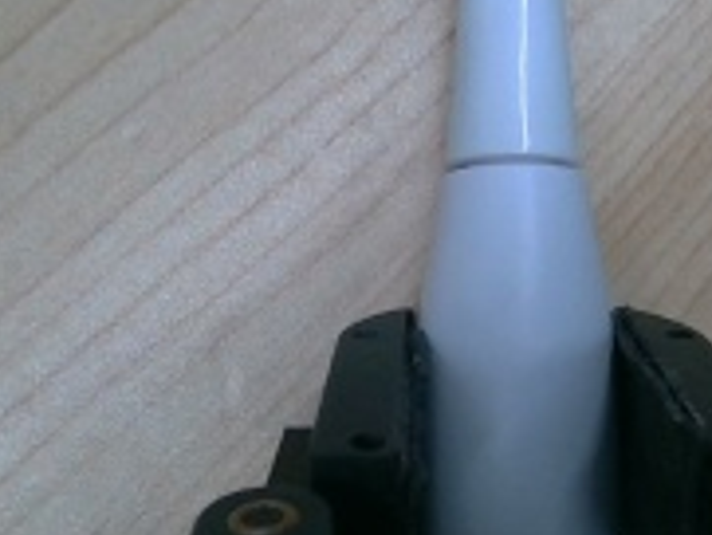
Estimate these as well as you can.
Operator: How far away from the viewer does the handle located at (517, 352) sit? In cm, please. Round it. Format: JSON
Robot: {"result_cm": 8}
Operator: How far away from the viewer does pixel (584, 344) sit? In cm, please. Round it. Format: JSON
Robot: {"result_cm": 8}
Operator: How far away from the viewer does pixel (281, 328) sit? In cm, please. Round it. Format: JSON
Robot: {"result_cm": 11}
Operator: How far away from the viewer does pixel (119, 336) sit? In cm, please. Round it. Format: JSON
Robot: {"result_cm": 11}
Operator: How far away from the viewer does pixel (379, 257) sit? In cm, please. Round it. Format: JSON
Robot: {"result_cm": 11}
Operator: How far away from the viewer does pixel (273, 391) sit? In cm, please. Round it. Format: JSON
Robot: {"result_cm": 11}
